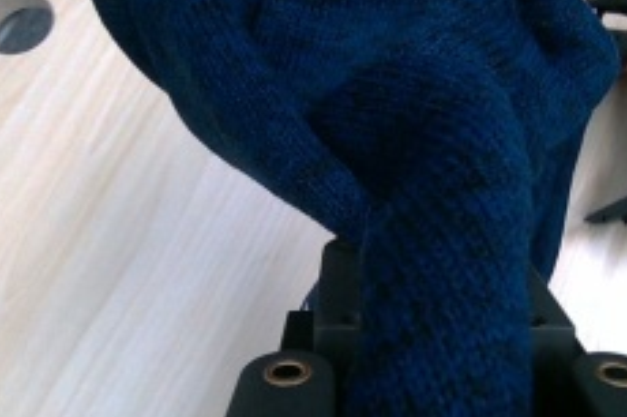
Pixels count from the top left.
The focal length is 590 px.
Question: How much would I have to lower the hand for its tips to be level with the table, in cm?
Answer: 23.1

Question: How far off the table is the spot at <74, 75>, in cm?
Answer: 0.0

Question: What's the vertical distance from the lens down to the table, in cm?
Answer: 34.2

